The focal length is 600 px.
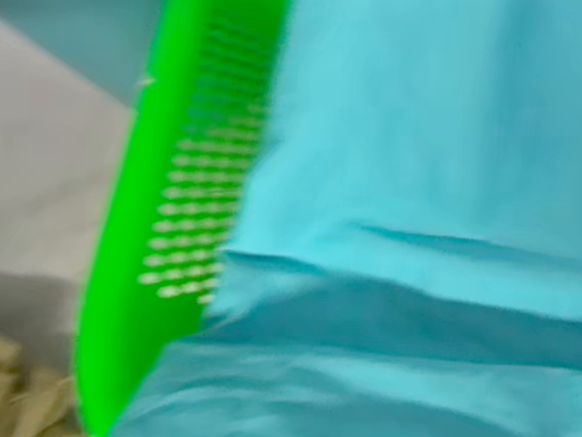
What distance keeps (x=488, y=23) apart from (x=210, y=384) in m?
0.160

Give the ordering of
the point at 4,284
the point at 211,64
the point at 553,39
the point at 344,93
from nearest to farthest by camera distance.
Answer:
the point at 553,39 < the point at 344,93 < the point at 211,64 < the point at 4,284

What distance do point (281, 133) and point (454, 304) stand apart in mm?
93

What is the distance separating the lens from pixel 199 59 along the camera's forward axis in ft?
1.038

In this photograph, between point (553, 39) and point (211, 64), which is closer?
point (553, 39)

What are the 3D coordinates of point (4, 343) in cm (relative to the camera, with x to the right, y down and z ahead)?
(-16.2, 6.7, 40.1)

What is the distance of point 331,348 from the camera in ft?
0.761

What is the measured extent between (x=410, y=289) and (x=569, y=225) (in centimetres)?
6.5

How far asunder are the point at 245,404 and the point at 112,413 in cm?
8.8

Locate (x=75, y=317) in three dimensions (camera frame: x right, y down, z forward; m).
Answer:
(-0.129, 0.056, 0.418)

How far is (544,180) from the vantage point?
0.205 meters

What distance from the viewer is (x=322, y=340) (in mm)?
241

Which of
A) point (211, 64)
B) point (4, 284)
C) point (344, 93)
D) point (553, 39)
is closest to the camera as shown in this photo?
point (553, 39)

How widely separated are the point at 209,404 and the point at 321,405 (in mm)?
40

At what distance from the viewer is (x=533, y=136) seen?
0.208 meters

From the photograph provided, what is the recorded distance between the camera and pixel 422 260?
0.737ft

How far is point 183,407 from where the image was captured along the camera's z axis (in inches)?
9.07

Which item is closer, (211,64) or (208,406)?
(208,406)

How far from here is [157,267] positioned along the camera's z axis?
306mm

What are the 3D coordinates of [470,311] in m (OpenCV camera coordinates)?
(0.069, 0.033, 0.221)

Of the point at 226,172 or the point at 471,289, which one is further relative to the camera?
the point at 226,172

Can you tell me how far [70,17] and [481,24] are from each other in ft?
0.655

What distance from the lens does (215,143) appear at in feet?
1.079
